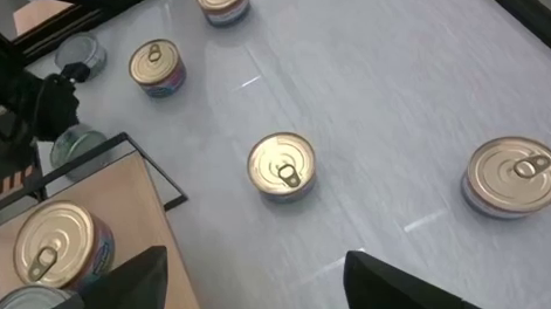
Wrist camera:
1. How far does the camera sit from the can located at (x=515, y=176)?
393mm
2. Need the left-right offset of the can located at (x=515, y=176) wrt the fingertips.
294mm right
